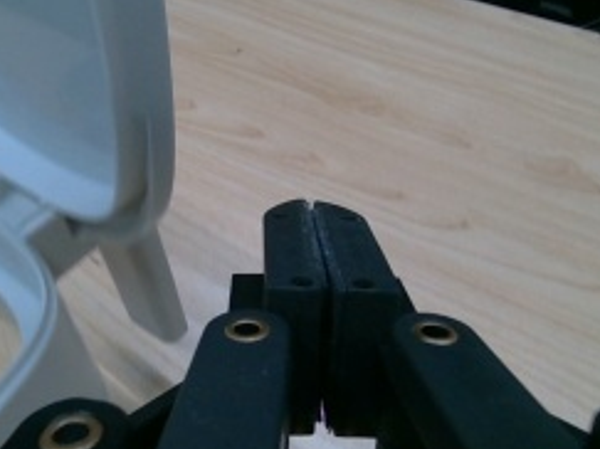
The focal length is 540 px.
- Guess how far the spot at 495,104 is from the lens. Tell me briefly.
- It's roughly 331 millimeters from the lens.
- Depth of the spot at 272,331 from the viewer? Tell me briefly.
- Roughly 72 millimeters from the viewpoint.
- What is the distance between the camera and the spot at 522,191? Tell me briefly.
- Depth: 277 millimeters.
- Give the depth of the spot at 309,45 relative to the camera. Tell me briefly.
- Looks like 373 millimeters.
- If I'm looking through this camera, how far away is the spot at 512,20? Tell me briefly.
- About 410 millimeters.
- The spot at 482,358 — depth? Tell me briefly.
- I'd say 67 millimeters.
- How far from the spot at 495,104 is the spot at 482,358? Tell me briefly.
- roughly 294 millimeters
